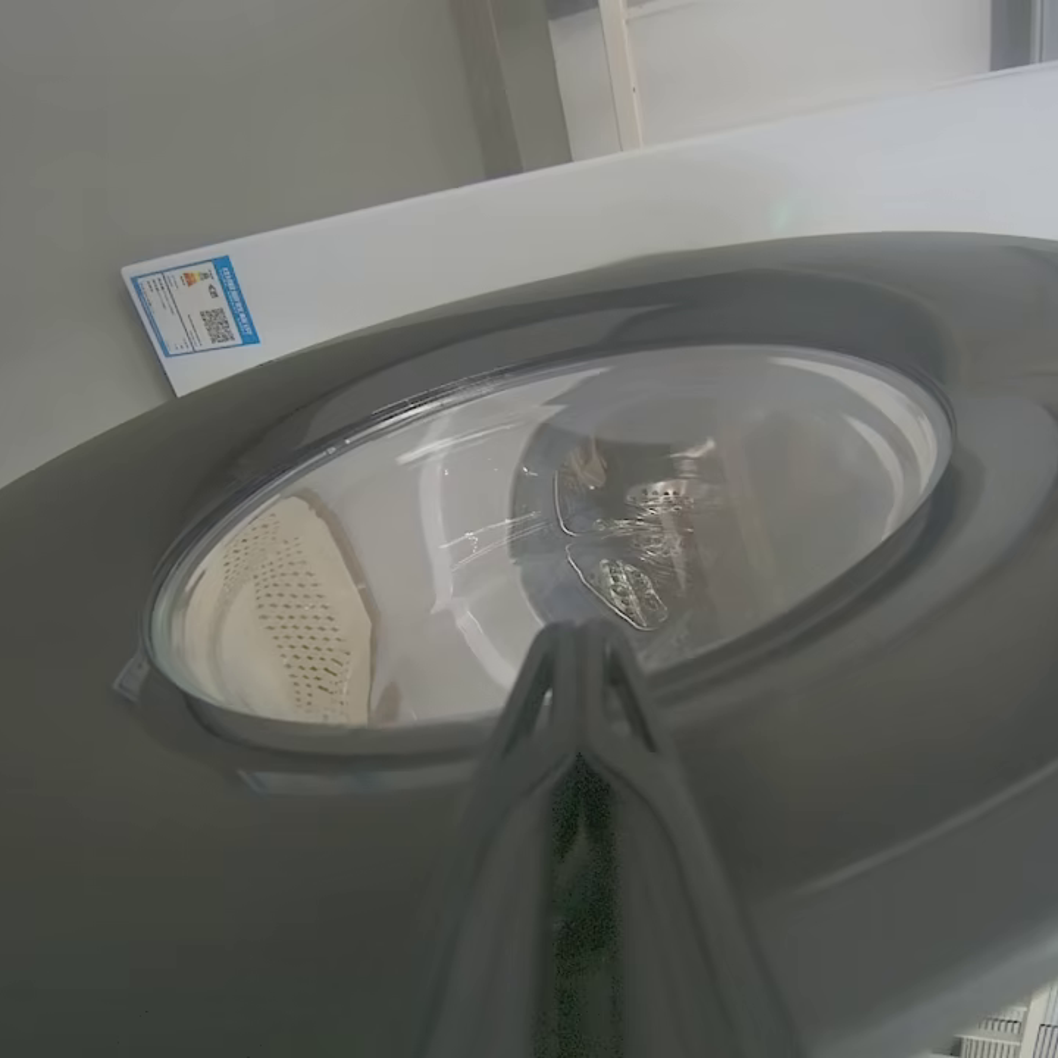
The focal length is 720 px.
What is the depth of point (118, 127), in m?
0.55
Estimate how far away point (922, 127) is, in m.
0.35
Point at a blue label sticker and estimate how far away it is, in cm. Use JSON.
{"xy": [196, 306], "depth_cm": 56.1}
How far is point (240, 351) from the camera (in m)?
0.57
